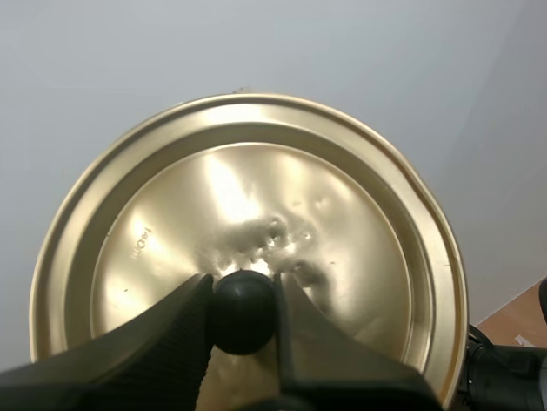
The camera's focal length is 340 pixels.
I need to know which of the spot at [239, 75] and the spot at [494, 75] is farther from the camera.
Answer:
the spot at [494, 75]
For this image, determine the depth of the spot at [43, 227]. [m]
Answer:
0.397m
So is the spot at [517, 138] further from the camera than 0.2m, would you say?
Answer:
yes
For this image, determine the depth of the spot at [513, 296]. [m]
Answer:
0.631m
